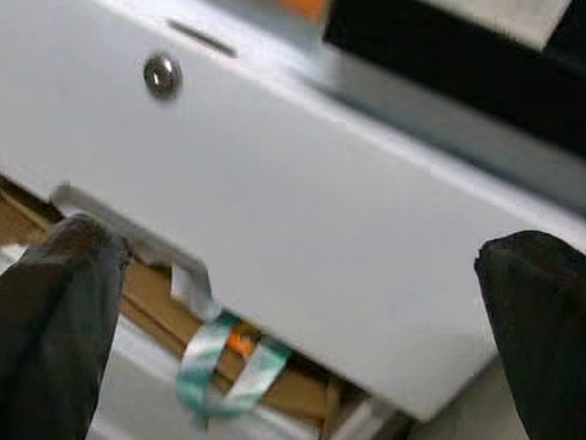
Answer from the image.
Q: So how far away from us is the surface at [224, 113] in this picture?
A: around 26 centimetres
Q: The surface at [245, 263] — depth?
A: around 31 centimetres
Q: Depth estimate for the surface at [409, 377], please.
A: around 31 centimetres
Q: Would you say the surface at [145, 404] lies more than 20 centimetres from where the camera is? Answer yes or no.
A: yes
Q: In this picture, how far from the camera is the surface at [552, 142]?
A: around 20 centimetres
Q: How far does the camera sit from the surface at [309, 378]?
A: around 40 centimetres
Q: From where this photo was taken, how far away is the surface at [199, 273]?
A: around 33 centimetres
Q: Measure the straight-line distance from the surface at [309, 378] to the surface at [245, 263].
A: around 14 centimetres
